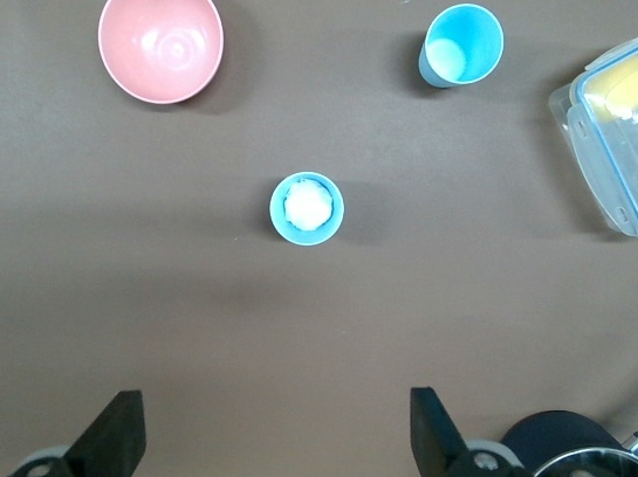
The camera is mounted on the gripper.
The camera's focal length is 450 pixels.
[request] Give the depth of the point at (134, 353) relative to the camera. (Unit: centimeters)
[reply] 58.0 centimeters
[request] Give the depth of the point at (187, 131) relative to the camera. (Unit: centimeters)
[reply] 53.4 centimeters
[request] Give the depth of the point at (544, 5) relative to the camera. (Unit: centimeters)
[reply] 50.8 centimeters
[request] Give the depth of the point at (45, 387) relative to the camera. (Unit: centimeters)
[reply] 58.9 centimeters
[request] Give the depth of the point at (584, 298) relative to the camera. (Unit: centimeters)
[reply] 56.2 centimeters
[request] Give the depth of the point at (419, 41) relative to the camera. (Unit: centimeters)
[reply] 51.5 centimeters
